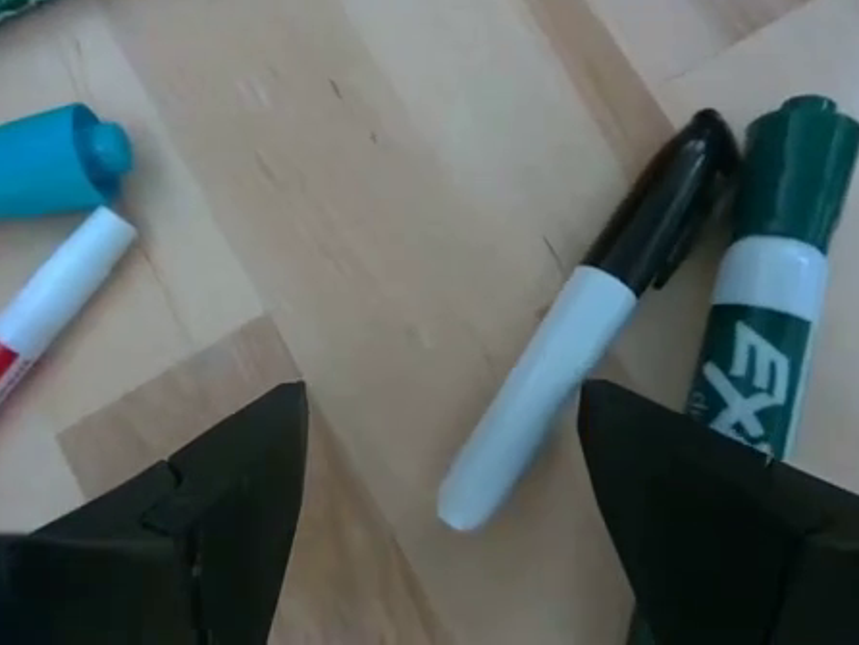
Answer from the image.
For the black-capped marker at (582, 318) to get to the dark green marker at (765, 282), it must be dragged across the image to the right.
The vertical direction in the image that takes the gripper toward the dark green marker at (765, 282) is up.
